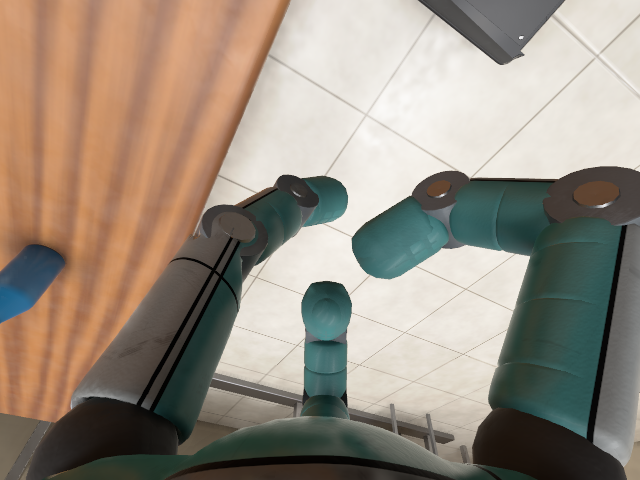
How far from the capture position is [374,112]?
113.5 centimetres

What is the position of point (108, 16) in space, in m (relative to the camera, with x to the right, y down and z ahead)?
(-0.195, -0.206, 0.304)

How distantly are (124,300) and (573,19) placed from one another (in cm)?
135.4

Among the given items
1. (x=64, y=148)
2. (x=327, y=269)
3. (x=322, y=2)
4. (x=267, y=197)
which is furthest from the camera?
(x=327, y=269)

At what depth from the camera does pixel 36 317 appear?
64.4cm

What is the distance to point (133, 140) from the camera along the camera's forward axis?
38.7 centimetres

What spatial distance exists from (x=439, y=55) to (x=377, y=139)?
0.32m

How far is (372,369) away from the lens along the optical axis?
7.857ft

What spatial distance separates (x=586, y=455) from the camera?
0.04 meters

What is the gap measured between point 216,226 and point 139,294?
59.4 cm

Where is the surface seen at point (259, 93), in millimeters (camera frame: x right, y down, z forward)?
(-202, -490, 1102)

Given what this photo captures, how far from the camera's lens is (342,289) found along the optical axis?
11.4cm

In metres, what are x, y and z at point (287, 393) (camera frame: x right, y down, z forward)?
(-0.263, 1.244, 2.670)

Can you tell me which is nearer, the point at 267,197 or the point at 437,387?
the point at 267,197

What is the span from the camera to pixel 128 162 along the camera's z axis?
407 mm

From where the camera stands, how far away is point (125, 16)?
303 millimetres

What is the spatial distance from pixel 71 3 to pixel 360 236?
0.38 m

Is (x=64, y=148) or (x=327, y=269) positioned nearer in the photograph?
(x=64, y=148)

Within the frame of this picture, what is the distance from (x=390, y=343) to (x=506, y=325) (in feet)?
2.30

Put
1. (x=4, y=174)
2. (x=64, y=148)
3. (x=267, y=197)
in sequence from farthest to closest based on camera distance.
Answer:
(x=4, y=174) > (x=64, y=148) > (x=267, y=197)

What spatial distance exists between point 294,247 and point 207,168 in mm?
1179

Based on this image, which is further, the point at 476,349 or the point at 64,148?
the point at 476,349

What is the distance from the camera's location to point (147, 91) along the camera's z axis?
34.8cm
